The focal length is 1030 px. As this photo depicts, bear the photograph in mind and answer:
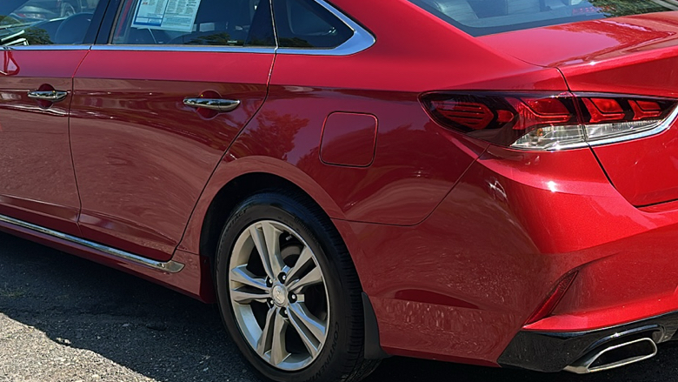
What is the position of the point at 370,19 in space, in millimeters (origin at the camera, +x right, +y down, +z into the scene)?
(101, -547, 3284)

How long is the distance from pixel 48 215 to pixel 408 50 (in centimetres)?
209

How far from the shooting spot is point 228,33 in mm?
3722

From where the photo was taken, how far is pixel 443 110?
2.97 metres

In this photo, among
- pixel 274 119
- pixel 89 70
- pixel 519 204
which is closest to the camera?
pixel 519 204

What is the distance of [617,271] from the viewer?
2937mm

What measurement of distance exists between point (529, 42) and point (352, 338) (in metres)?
1.07

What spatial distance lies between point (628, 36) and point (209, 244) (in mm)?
1620

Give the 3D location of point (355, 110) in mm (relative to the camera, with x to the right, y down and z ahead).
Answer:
(49, -248, 3160)

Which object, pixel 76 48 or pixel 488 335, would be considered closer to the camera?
pixel 488 335

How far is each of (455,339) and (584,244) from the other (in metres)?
0.50

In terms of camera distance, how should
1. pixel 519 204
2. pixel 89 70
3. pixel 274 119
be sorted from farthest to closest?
pixel 89 70 → pixel 274 119 → pixel 519 204

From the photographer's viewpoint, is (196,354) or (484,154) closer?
(484,154)

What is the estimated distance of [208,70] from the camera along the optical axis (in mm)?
3635

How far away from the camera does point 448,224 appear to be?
9.78 feet

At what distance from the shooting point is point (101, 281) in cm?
483

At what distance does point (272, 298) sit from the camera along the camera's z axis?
3.52m

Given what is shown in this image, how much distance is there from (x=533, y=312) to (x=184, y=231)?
1.43m

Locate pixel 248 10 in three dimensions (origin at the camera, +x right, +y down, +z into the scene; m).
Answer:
(-0.33, -0.65, 3.69)

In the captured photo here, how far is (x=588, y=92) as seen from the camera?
9.45ft

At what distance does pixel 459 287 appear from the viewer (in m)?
3.03

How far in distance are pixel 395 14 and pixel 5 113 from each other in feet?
7.15

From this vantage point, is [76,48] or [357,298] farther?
[76,48]
